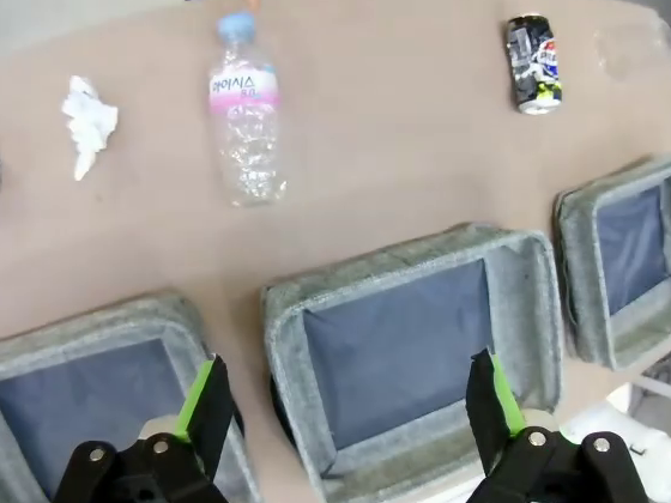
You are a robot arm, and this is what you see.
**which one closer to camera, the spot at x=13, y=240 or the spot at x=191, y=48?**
The spot at x=13, y=240.

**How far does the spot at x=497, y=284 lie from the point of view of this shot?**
46.6 cm.

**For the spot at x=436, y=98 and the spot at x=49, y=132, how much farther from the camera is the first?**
16.0 cm.

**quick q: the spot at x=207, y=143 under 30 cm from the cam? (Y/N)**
N.

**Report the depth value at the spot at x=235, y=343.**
42.5 cm.

